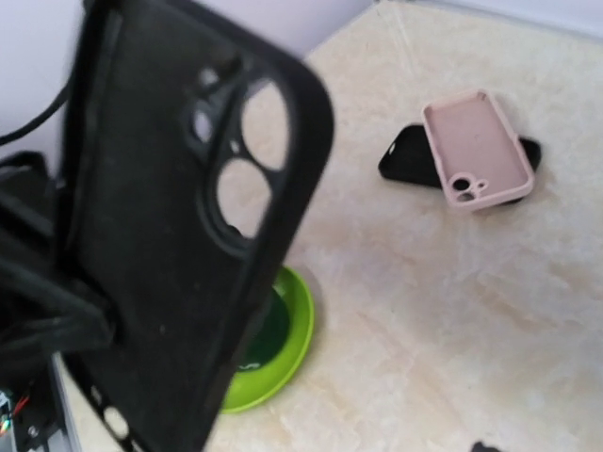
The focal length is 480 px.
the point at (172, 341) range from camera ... 12.5 cm
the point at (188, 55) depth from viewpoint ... 9.8 cm
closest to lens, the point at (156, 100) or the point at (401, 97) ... the point at (156, 100)
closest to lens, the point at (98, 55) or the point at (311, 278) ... the point at (98, 55)
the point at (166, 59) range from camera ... 10.2 cm
